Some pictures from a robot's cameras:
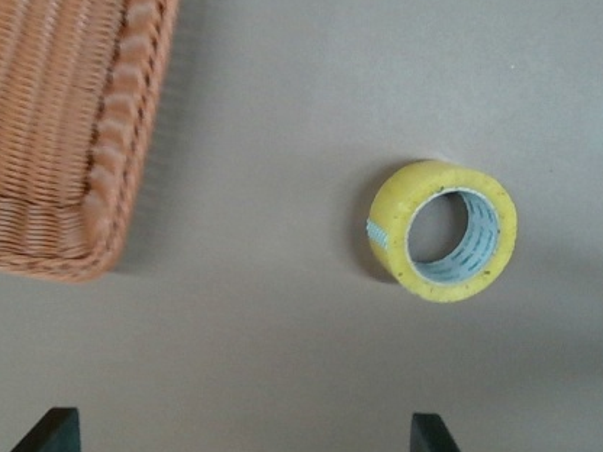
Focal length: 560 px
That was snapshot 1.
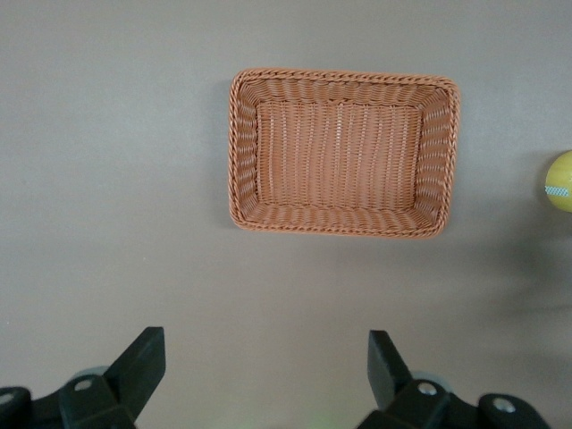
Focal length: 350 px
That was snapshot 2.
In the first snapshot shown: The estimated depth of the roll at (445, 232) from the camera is 20 inches.
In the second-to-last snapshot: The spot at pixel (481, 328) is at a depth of 21 inches.
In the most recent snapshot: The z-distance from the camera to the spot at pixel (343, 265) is 24 inches.
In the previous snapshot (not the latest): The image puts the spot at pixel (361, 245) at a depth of 19 inches.
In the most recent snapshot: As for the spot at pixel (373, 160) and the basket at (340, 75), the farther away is the spot at pixel (373, 160).
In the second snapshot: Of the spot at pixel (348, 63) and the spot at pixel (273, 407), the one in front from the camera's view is the spot at pixel (348, 63).
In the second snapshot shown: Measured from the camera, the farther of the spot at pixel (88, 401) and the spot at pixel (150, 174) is the spot at pixel (150, 174).
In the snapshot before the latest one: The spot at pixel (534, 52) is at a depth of 19 inches.
